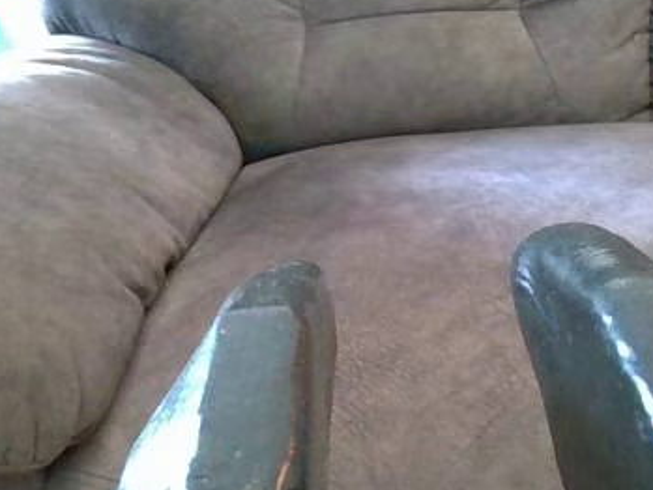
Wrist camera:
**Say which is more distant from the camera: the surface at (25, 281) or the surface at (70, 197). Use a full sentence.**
When the surface at (25, 281) and the surface at (70, 197) are compared by camera distance, the farther is the surface at (70, 197).

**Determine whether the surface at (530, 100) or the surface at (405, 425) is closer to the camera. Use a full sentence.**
Depth-wise, of the surface at (530, 100) and the surface at (405, 425), the nearer is the surface at (405, 425).

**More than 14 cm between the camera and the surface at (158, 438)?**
No.

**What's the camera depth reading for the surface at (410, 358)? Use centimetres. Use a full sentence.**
From the lens, the surface at (410, 358) is about 40.8 cm away.

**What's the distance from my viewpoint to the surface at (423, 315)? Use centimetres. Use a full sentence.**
From the lens, the surface at (423, 315) is about 43.3 cm away.

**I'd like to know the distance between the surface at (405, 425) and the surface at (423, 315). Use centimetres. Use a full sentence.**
The distance separating the surface at (405, 425) and the surface at (423, 315) is roughly 7.4 cm.

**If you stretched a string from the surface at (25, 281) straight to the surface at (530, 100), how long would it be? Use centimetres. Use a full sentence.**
Measured in 3D, the distance from the surface at (25, 281) to the surface at (530, 100) is 57.1 cm.

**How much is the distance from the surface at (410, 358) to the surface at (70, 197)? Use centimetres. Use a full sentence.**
The distance from the surface at (410, 358) to the surface at (70, 197) is 22.6 cm.

